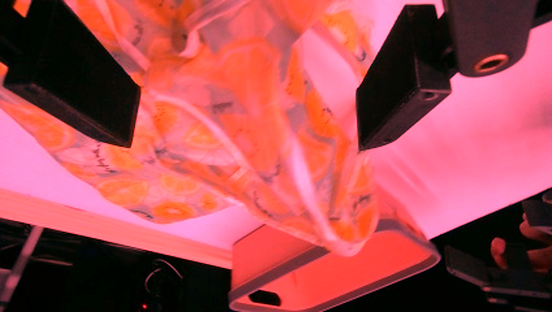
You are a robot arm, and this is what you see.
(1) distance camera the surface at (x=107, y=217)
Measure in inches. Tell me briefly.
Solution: The surface at (x=107, y=217) sits 14.2 in from the camera.
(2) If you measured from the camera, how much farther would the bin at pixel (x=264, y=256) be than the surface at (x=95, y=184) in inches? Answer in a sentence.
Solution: How much farther the bin at pixel (x=264, y=256) is than the surface at (x=95, y=184) from the camera: 4.7 in.
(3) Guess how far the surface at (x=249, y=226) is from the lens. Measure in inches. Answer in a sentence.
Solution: By my estimate, the surface at (x=249, y=226) is 16.3 in from the camera.
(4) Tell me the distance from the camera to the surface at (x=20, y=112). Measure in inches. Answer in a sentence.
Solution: The distance from the camera to the surface at (x=20, y=112) is 7.3 in.
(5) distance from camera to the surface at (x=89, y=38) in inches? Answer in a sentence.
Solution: The range from the camera to the surface at (x=89, y=38) is 3.0 in.
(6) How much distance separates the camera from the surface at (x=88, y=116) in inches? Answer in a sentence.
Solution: From where the picture was taken, the surface at (x=88, y=116) is about 3.0 in away.
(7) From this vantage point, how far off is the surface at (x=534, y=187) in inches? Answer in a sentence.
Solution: Looking through the camera, the surface at (x=534, y=187) is about 18.8 in away.
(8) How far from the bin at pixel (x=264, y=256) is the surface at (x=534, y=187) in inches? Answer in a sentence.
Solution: Between the surface at (x=534, y=187) and the bin at pixel (x=264, y=256), the distance is 18.6 in.
